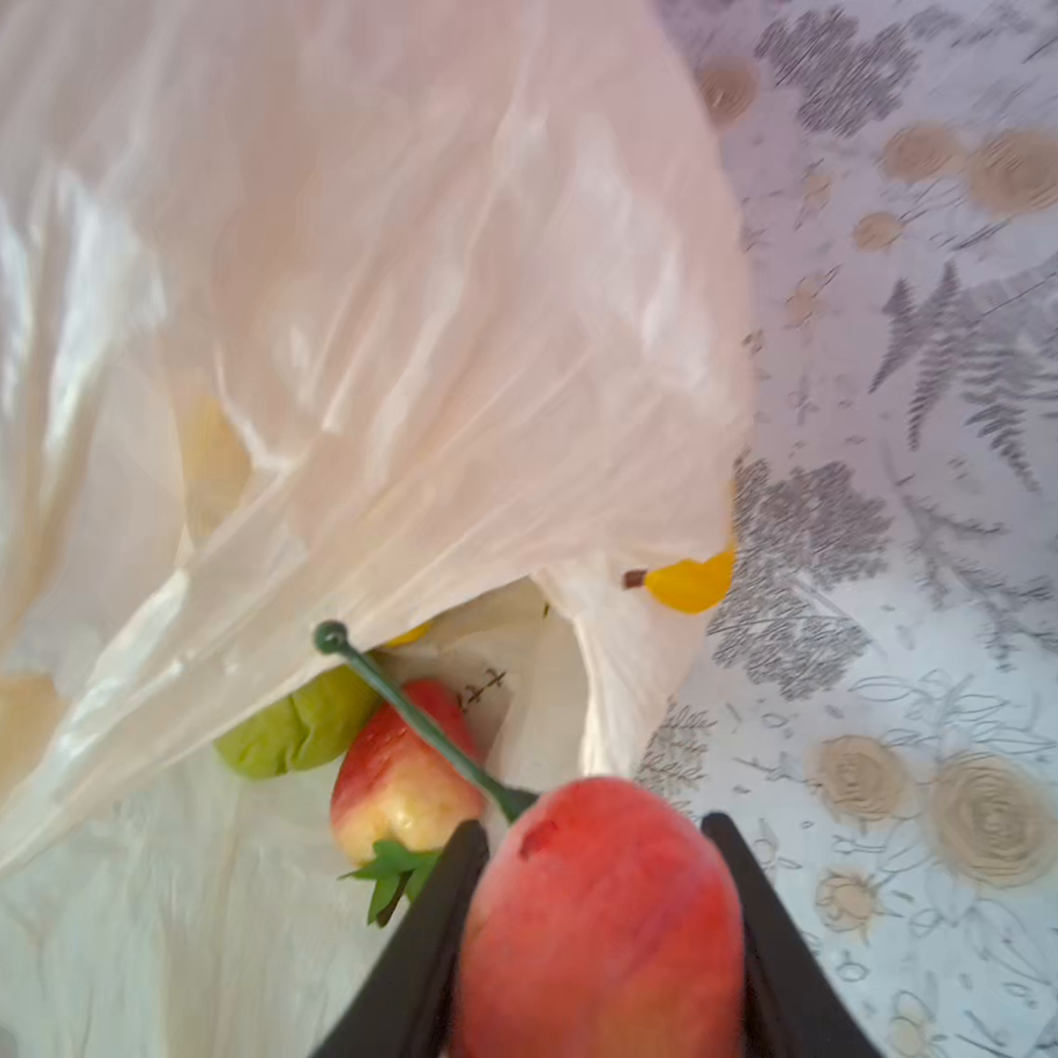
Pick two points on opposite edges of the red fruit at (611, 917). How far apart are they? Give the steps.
True span ≈ 3.2 cm
Edges: (467, 917), (741, 917)
Span in pixels = 741 − 467 = 274 px
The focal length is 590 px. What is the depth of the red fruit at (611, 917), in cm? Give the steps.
Depth = focal length × true span ÷ span in pixels = 590 × 3.2 ÷ 274 = 6.9 cm
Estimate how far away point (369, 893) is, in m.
0.242
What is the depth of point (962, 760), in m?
0.209
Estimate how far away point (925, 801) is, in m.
0.210
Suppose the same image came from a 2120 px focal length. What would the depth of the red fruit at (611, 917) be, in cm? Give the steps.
Depth = focal length × true span ÷ span in pixels = 2120 × 3.2 ÷ 274 = 24.8 cm
